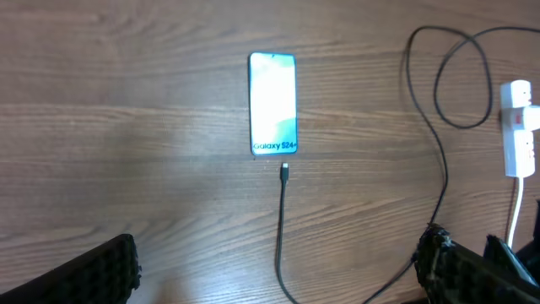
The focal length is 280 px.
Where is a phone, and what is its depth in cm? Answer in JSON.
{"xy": [272, 67], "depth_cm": 42.5}
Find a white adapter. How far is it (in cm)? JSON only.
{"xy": [520, 114], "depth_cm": 55.4}
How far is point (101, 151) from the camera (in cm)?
36.4
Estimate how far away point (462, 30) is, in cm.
55.4
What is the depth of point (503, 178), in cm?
60.0
